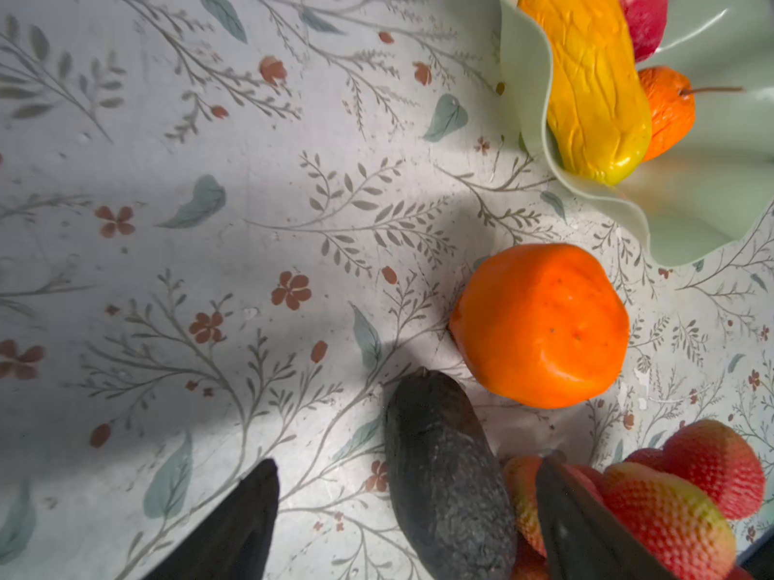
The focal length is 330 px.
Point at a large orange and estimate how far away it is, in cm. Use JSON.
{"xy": [540, 319], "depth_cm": 12.4}
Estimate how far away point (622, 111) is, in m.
0.174
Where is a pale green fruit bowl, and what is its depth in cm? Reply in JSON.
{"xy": [692, 200], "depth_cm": 21.0}
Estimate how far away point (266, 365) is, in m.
0.144
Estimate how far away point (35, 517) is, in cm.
11.4
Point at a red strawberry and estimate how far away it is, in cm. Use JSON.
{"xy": [707, 454], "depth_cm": 15.1}
